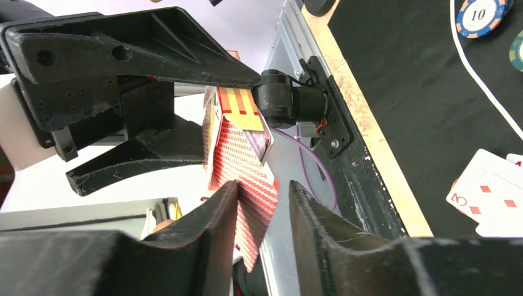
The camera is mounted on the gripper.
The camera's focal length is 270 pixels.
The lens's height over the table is 11.6 inches.
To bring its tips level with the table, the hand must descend 9.5 inches.
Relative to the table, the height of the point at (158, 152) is 11.5 inches.
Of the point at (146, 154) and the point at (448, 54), the point at (448, 54) is lower.
